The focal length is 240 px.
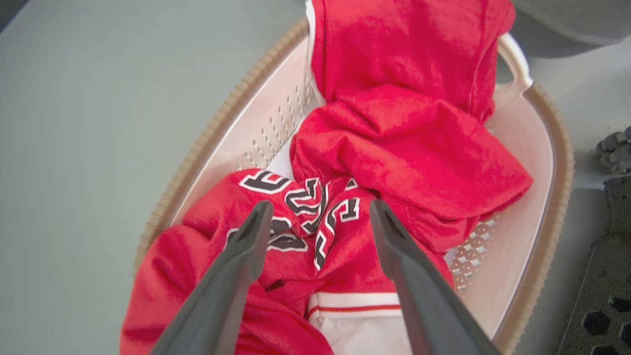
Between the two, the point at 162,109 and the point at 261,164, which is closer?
the point at 261,164

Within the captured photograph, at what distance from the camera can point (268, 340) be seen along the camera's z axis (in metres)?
0.14

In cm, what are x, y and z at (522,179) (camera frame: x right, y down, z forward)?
(15.1, -0.7, 17.2)

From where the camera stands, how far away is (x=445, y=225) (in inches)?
6.59

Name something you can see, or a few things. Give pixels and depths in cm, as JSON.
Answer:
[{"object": "clothing", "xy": [404, 147], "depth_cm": 19.0}, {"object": "basket", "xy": [212, 132], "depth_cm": 15.8}]

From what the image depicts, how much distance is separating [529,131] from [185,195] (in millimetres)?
266

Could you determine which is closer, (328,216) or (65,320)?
(328,216)

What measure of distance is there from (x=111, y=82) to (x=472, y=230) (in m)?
0.46

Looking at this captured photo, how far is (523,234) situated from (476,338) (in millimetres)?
169

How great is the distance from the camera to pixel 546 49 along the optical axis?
0.903 ft

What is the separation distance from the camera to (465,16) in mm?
158

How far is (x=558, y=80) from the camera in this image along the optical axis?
36.2 centimetres

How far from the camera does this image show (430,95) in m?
0.19

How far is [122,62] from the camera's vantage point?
1.061ft

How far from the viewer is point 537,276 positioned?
0.15 metres

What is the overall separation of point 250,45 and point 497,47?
0.30 metres

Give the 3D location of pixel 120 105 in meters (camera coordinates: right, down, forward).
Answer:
(-0.265, -0.114, 0.313)

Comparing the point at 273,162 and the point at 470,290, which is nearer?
the point at 470,290
